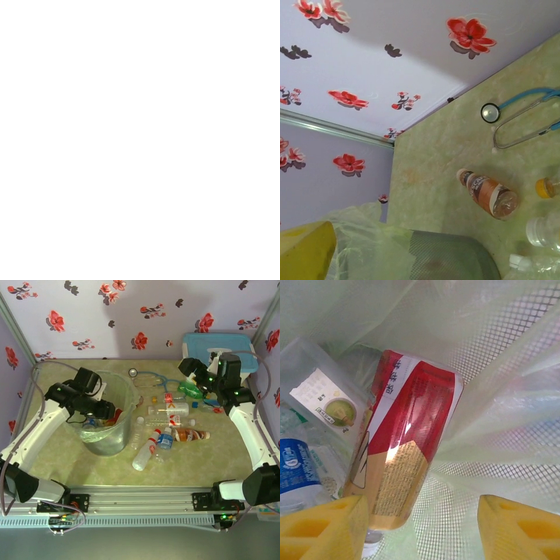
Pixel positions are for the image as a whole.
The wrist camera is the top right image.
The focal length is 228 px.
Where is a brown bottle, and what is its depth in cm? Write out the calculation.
Location: (490, 196)
Edge pixels: (477, 204), (493, 179)
Apparent size = sqrt((493 - 477)**2 + (204 - 179)**2) = 30 px
Physical size ~ 5.4 cm
Depth = focal length * physical size / apparent size = 228 * 5.4 / 30 = 41.0 cm
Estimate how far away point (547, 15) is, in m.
0.424
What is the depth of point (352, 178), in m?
0.853
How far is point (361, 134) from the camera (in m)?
0.903
